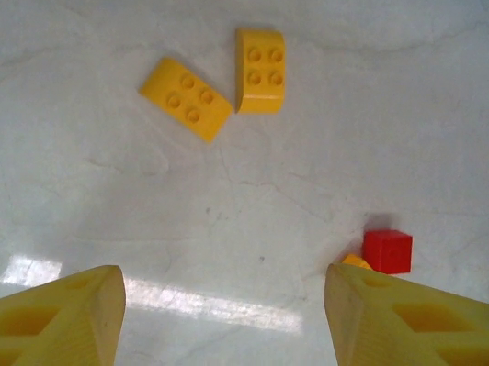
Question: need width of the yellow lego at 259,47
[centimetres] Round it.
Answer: 3 centimetres

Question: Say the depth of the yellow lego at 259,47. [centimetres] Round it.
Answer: 26 centimetres

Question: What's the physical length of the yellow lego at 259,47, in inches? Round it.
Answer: 2 inches

